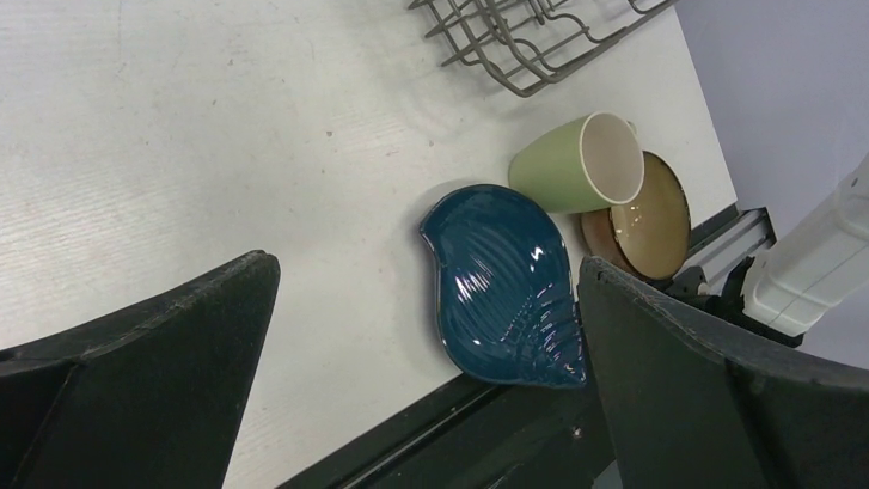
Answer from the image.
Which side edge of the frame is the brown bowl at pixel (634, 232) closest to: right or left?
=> right
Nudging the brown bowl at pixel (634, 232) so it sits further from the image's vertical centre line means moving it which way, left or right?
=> right
